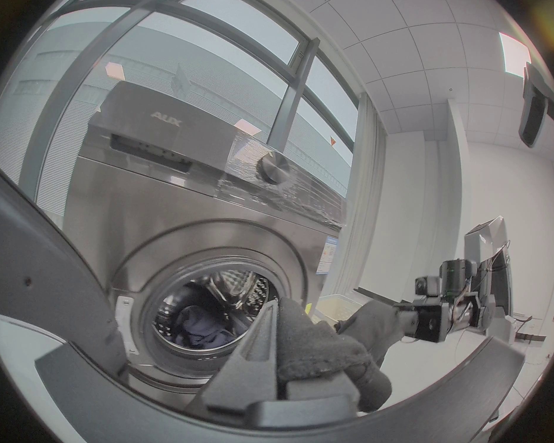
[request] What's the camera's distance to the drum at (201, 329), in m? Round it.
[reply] 0.38
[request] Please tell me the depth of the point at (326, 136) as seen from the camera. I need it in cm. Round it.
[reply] 155
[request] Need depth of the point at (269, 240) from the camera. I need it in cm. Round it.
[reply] 30
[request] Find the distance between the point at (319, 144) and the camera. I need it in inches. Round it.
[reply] 58
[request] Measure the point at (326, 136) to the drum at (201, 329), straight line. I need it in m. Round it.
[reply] 1.91
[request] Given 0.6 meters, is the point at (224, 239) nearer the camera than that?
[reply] yes
